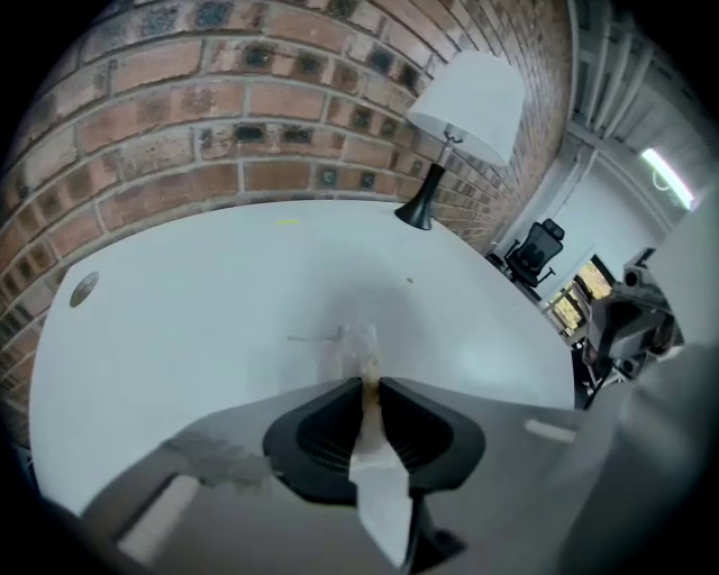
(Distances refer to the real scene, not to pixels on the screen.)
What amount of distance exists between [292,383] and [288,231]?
18.8 centimetres

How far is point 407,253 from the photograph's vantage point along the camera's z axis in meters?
0.259

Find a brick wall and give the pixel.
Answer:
(225, 101)

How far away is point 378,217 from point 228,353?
12.77 inches

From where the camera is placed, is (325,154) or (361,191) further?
(361,191)

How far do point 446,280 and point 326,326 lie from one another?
0.631 feet

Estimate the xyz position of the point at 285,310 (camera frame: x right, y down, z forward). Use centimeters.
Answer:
(-6.6, 1.4, 13.6)

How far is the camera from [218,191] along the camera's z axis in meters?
0.190

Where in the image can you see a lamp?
[466, 107]

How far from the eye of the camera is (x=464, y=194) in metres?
0.621

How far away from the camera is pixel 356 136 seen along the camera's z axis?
0.815 feet

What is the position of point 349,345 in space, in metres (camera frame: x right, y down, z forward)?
(-0.012, 0.041, 0.132)

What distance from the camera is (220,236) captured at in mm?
170

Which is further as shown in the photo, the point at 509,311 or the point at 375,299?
the point at 509,311

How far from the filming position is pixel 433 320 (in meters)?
0.177

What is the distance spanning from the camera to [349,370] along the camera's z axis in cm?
12.2

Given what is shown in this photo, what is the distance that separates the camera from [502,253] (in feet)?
8.010

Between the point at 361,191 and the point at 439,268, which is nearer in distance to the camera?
the point at 439,268

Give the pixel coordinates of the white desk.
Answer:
(191,303)

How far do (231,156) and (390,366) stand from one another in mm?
334

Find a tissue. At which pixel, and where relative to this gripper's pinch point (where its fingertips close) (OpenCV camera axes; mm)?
(357, 344), offset (-13, -13, 23)
